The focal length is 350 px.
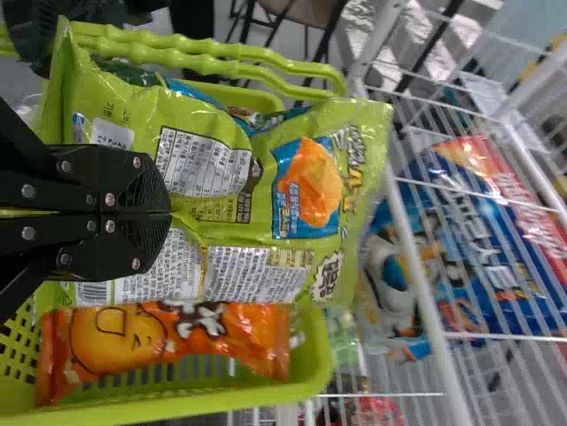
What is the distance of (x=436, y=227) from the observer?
0.462 meters

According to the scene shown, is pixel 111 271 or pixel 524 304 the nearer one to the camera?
pixel 111 271

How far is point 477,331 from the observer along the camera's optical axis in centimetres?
40.7

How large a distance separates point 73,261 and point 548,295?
18.27 inches

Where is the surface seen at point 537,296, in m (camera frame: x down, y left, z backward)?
(0.097, -0.282, -0.390)

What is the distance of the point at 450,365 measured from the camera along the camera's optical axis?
0.252 meters

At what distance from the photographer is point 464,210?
0.448 m

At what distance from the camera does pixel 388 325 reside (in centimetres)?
48.9

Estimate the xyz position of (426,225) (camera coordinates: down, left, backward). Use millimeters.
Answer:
(20, -187, -470)

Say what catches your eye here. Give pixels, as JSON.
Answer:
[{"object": "basket", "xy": [309, 355]}, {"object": "orange bag", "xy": [177, 342]}]

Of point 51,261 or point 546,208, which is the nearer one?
point 51,261

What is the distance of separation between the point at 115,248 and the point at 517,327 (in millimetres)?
424

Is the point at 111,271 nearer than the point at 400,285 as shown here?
Yes

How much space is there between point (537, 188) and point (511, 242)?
104 millimetres

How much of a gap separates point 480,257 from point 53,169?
438mm

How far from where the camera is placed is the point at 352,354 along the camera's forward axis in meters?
0.759

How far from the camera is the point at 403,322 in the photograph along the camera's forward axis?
472 millimetres

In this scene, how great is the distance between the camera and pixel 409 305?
1.533 feet
